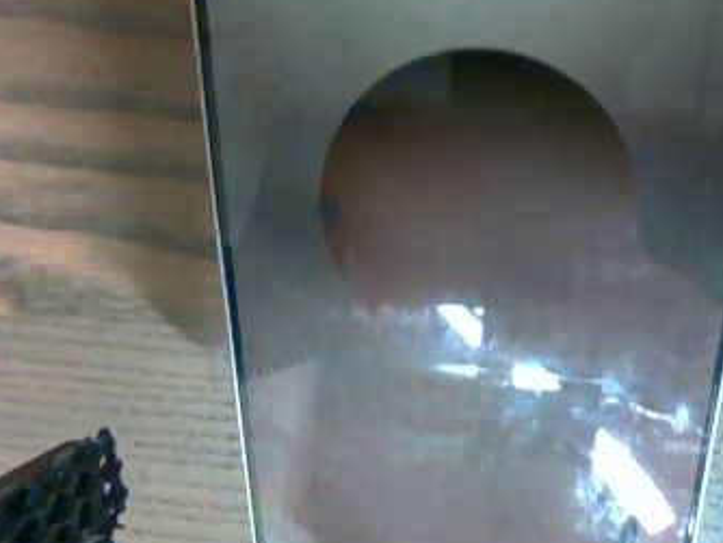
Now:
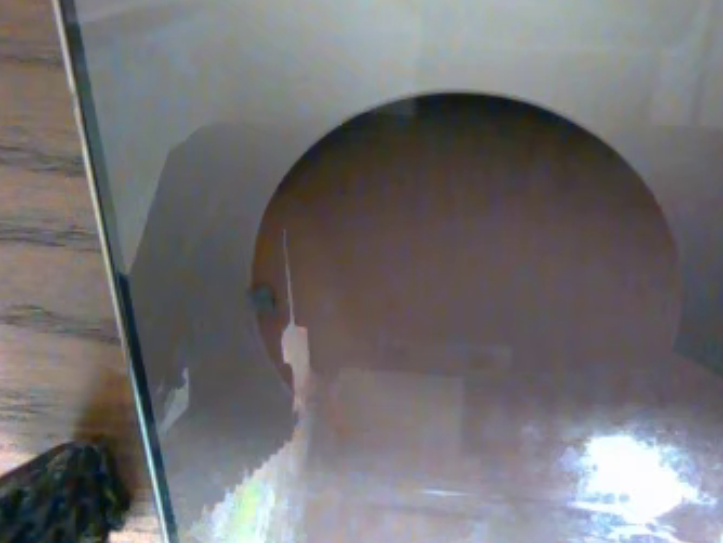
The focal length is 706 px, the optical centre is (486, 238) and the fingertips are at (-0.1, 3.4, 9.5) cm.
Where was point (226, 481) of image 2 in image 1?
[290, 362]
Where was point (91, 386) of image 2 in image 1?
[187, 292]
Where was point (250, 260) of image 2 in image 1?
[319, 181]
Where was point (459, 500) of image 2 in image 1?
[473, 377]
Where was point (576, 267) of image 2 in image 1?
[565, 192]
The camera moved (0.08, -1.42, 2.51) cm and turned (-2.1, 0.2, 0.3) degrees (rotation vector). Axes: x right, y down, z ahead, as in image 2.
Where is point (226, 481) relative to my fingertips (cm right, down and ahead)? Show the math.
Same point in image 1: (290, 362)
Lens distortion: small
Corrected for the turn = (290, 362) rotated by (2.1, -0.2, -0.3) degrees = (289, 337)
Shift in y = 337 - 481 = -144 px
Pixels from centre = 337 - 238 = 99 px
Depth = (focal length * move down - pixels from centre * move ahead) / shift = (706 * (-1.42) - 99 * 2.51) / (-144) = (-1002.52 - 248.49) / (-144) = -1251.01 / (-144) = 8.7 cm
Right of the camera = (x - centre x) * depth / focal length = (226 - 486) * 8.7 / 706 = -3.2 cm
Down from the camera = (y - centre y) * depth / focal length = (481 - 238) * 8.7 / 706 = 3.0 cm
Offset = (right, down, depth) - fingertips = (-3.2, 3.0, 8.7) - (-0.1, 3.4, 9.5) = (-3.1, -0.4, -0.8) cm
Would closing now pinch that exact spot? maybe
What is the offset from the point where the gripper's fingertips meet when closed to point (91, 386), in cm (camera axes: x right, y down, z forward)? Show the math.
Same point in image 1: (187, 292)
Lens distortion: small
Corrected for the turn = (187, 292) rotated by (2.1, -0.2, -0.3) degrees = (185, 268)
Shift in y = 268 - 386 = -118 px
Pixels from centre = 268 - 238 = 30 px
Depth = (focal length * move down - pixels from centre * move ahead) / shift = (706 * (-1.42) - 30 * 2.51) / (-118) = (-1002.52 - 75.3) / (-118) = -1077.82 / (-118) = 9.1 cm
Right of the camera = (x - centre x) * depth / focal length = (91 - 486) * 9.1 / 706 = -5.1 cm
Down from the camera = (y - centre y) * depth / focal length = (386 - 238) * 9.1 / 706 = 1.9 cm
Offset = (right, down, depth) - fingertips = (-5.1, 1.9, 9.1) - (-0.1, 3.4, 9.5) = (-5.0, -1.5, -0.4) cm
Would closing now pinch that exact spot? no
